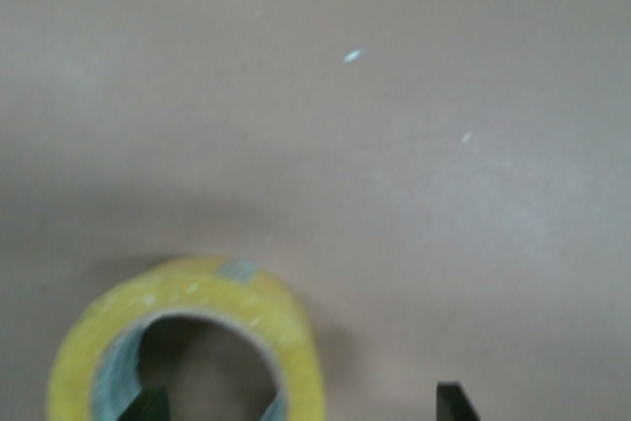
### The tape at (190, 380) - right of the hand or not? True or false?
False.

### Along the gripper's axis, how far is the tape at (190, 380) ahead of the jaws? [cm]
Roughly 5.4 cm.

